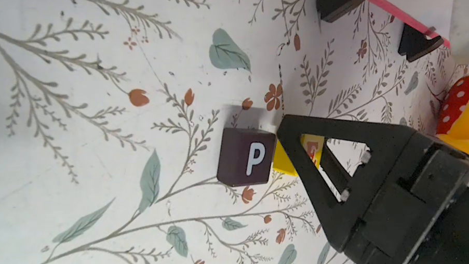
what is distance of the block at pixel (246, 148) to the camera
Roughly 191 millimeters

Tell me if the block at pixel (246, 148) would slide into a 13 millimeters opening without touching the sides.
Nope

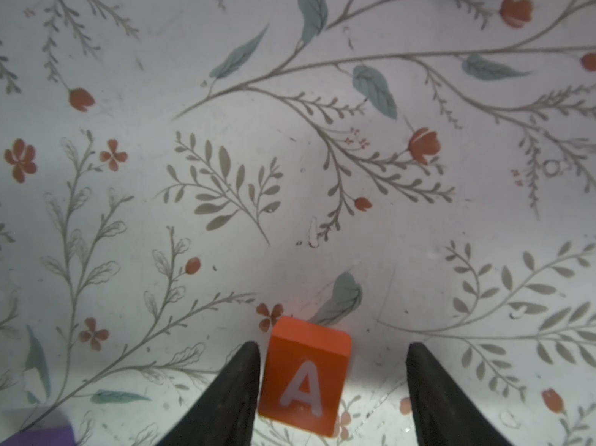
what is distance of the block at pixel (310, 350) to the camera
Roughly 90 millimeters

